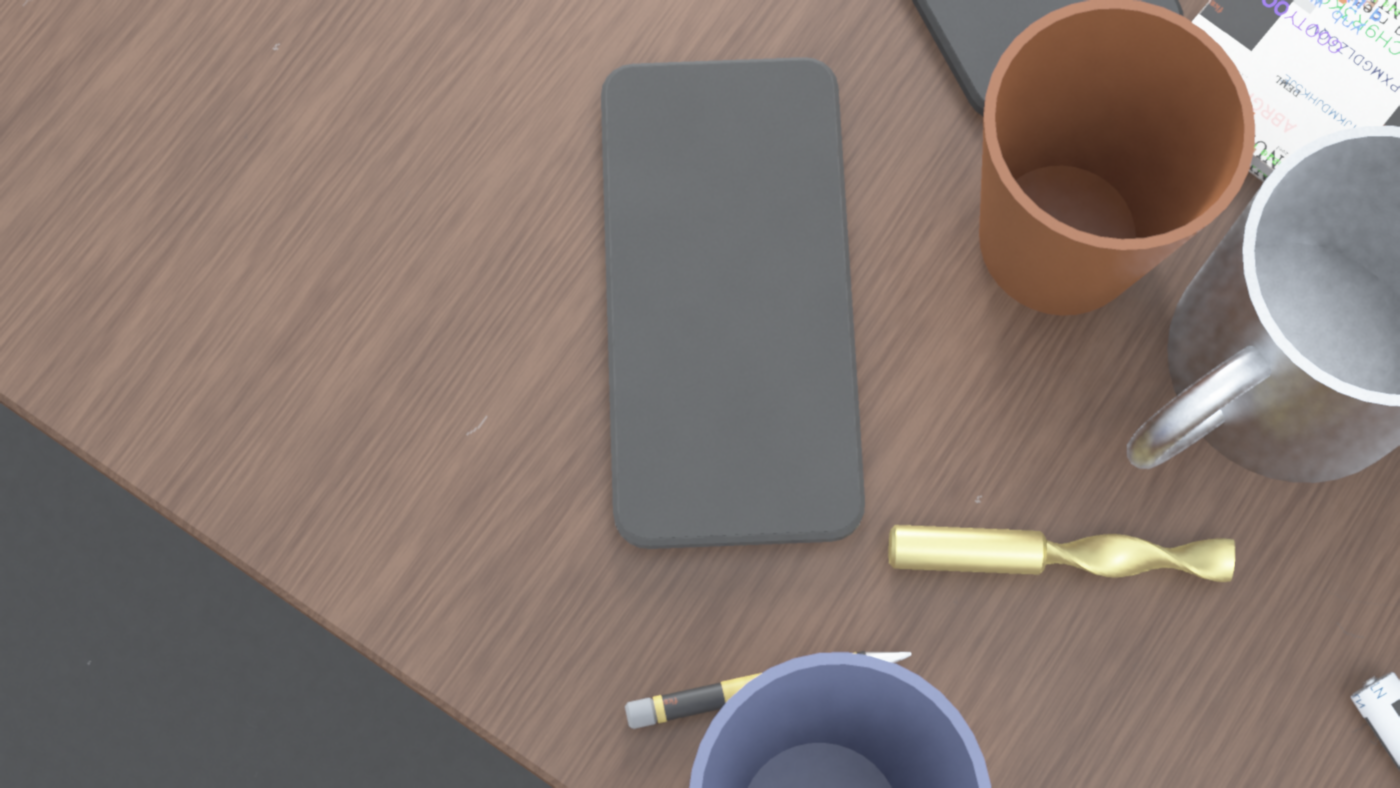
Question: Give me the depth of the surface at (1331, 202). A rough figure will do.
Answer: 59 centimeters

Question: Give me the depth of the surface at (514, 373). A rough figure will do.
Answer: 62 centimeters

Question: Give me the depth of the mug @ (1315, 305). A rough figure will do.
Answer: 62 centimeters

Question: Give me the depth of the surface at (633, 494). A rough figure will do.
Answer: 60 centimeters

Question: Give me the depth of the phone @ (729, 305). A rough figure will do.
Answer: 61 centimeters

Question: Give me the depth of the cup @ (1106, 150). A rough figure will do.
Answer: 62 centimeters

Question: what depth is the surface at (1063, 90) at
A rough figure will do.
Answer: 59 centimeters

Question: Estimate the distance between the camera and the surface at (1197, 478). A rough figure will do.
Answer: 61 centimeters

